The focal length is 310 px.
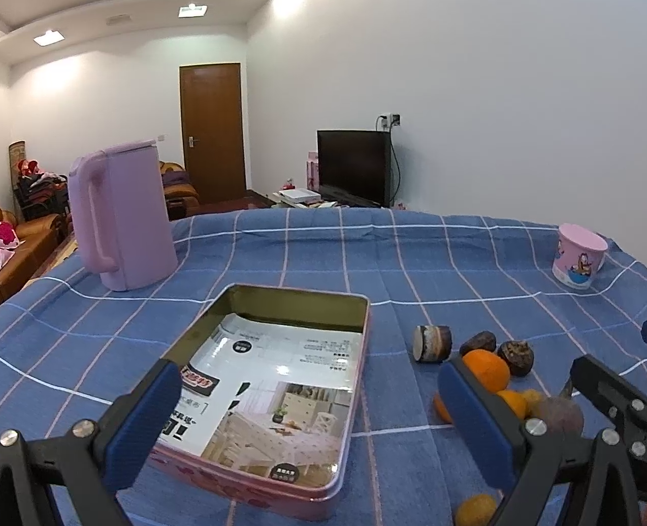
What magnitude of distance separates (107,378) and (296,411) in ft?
0.605

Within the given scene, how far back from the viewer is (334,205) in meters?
2.069

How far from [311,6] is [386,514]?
9.985 ft

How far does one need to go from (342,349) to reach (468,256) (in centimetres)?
30.7

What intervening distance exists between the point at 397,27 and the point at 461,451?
6.433 feet

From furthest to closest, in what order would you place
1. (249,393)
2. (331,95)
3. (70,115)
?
(70,115) → (331,95) → (249,393)

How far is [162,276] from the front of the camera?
0.433 metres

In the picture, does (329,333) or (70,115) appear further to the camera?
(70,115)

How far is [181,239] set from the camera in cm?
51.7

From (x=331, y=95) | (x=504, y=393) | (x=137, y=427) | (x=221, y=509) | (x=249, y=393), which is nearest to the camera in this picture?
(x=137, y=427)

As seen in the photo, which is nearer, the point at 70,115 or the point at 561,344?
the point at 561,344

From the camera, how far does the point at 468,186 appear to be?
4.422ft

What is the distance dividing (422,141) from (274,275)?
1.424 metres

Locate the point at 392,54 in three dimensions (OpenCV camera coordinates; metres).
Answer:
(0.421, -1.235, 1.511)

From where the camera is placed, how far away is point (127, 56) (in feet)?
9.273

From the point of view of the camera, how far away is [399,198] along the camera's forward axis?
1807 millimetres

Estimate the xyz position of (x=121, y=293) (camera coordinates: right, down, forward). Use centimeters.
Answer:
(-29.9, 4.3, 38.9)

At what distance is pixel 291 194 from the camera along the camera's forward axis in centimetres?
228.0

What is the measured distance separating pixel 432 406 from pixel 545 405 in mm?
94

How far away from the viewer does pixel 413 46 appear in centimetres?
135.8

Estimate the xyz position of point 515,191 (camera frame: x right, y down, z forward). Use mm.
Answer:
(822, -307, 1119)

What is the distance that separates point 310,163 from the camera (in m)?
2.434

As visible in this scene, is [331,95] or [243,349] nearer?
[243,349]
